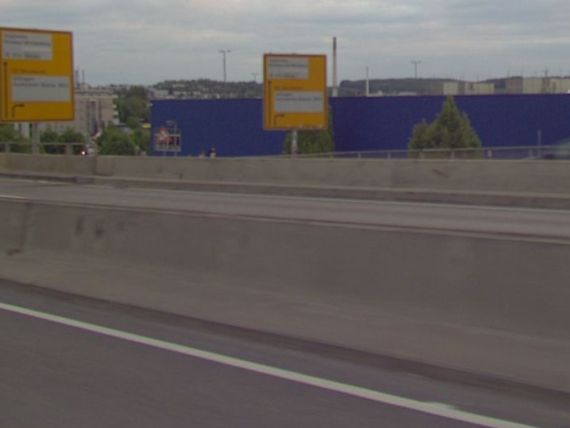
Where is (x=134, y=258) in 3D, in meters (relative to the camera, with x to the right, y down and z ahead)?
(-1.50, 0.43, 9.23)

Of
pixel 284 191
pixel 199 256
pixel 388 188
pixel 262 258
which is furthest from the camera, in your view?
pixel 284 191

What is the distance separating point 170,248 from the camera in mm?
8747

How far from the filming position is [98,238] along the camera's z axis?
9758 millimetres

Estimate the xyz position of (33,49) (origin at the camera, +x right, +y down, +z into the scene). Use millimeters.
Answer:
(-9583, -6187, 34635)

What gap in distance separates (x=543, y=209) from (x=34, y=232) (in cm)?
888

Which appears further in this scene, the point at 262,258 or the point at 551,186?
the point at 551,186

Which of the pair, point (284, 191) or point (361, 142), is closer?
point (284, 191)

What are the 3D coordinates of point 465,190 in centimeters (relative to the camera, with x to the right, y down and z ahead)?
(365, -45, 1748)

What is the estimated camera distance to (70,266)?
32.5 ft

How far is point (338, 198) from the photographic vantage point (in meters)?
19.3

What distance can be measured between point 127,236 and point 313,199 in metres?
10.7

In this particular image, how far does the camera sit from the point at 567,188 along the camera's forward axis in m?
15.8

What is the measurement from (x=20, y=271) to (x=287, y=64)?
108 feet

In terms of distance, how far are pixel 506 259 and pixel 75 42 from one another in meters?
32.3

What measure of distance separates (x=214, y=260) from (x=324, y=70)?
34780mm

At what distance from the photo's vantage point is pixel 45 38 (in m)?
34.9

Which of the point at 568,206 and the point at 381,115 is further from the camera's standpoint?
the point at 381,115

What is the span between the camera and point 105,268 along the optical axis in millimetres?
9526

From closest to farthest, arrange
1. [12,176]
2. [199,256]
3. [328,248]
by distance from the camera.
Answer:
[328,248]
[199,256]
[12,176]

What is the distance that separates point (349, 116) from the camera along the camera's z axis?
7346cm

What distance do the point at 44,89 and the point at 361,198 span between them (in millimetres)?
20176

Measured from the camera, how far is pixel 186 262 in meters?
8.53
